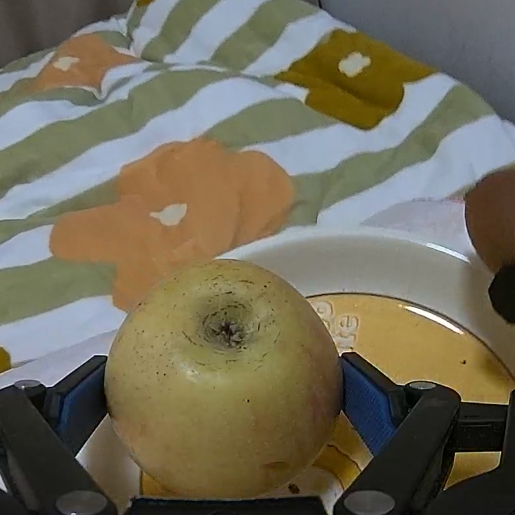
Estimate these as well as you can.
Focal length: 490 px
To spot the cream-rimmed yellow ceramic plate at (371, 260) near the end of an edge-to-edge sweep of the photo, should the sweep begin at the left or right edge?
Left
Within the frame, could more equal-width items be lined up side by side to the left of the cream-rimmed yellow ceramic plate at (371, 260) than to its right?
Yes
